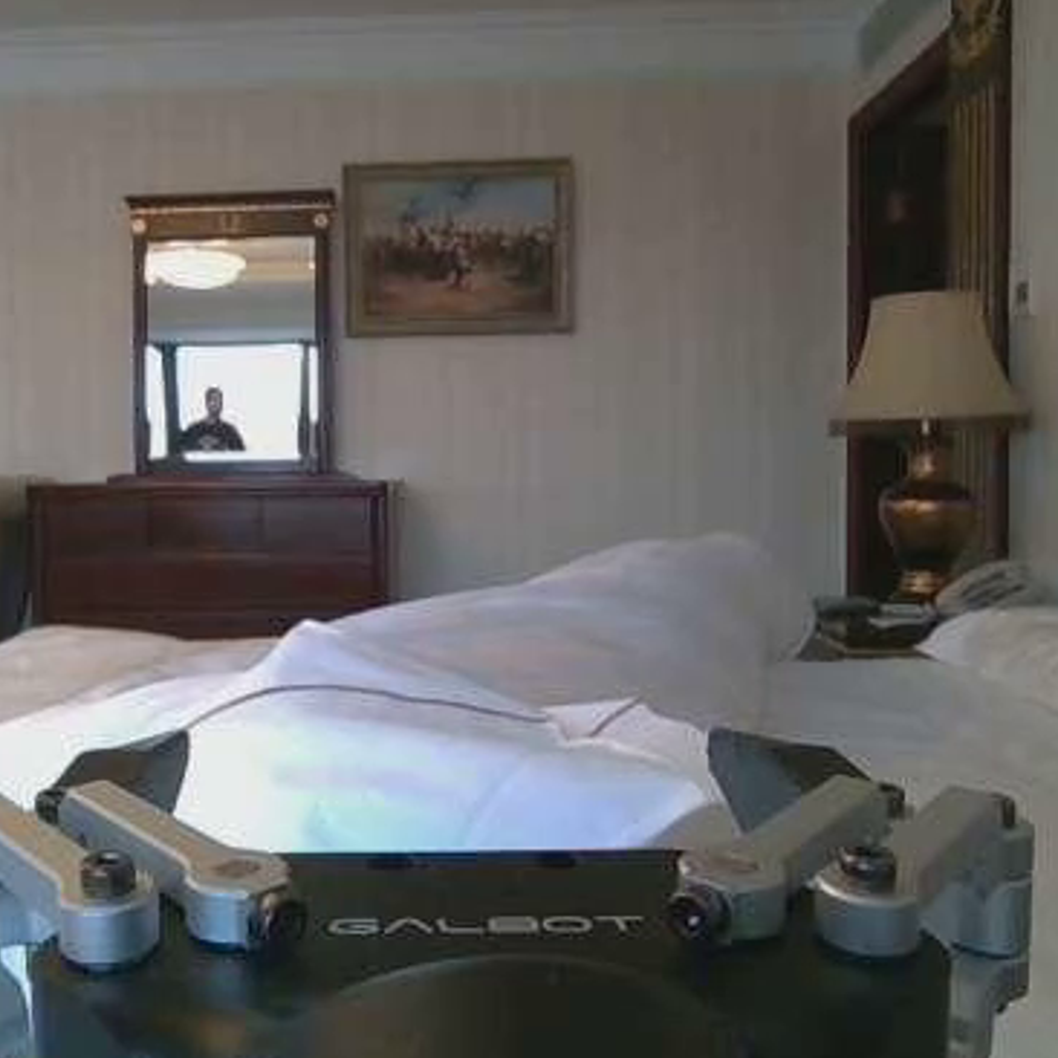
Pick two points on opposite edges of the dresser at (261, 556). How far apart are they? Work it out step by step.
Physical size: about 114.5 cm
Opposite edges: (33, 556), (388, 556)
Size in the image = 388 - 33 = 355 px
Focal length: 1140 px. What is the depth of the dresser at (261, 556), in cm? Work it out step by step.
Distance = focal length * physical size / size in the image = 1140 * 114.5 / 355 = 367.7 cm
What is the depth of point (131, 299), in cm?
406.6
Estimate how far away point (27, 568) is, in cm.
394.6
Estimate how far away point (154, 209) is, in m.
3.970
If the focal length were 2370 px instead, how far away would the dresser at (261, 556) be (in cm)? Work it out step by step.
Distance = focal length * physical size / size in the image = 2370 * 114.5 / 355 = 764.4 cm
